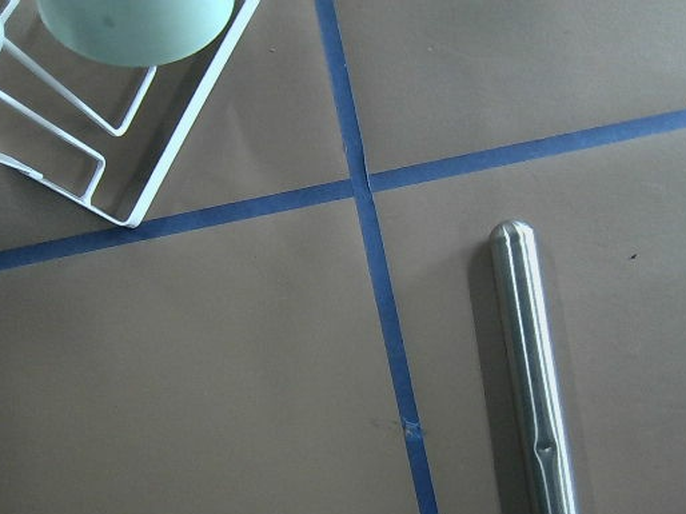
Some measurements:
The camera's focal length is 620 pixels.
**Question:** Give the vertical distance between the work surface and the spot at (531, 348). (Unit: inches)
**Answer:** 0.6

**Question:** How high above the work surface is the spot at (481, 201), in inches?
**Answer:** 0.0

